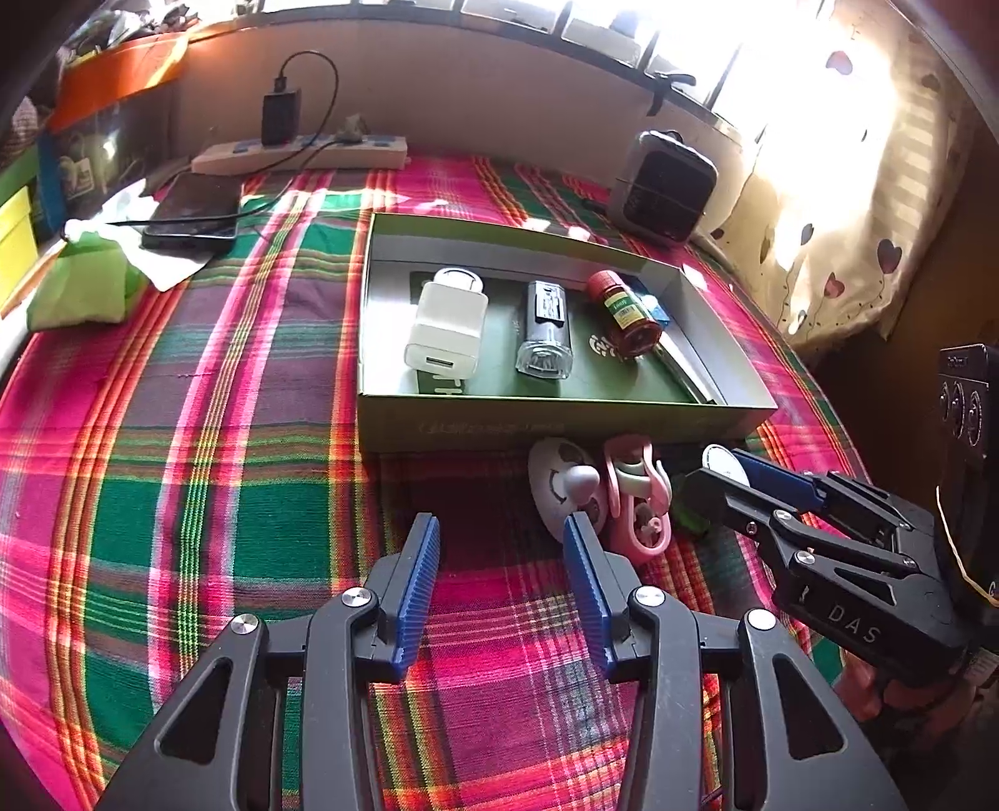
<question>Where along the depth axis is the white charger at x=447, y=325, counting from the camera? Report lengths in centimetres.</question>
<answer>16.9 cm</answer>
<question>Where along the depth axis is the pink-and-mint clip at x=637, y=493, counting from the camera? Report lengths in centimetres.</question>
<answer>14.5 cm</answer>
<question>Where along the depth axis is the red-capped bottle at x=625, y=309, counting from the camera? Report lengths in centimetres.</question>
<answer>21.7 cm</answer>
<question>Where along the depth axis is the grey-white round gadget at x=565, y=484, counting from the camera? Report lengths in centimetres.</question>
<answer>13.9 cm</answer>
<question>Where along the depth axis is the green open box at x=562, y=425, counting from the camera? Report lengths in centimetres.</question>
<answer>15.6 cm</answer>
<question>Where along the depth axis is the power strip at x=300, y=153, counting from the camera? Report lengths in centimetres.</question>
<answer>29.5 cm</answer>
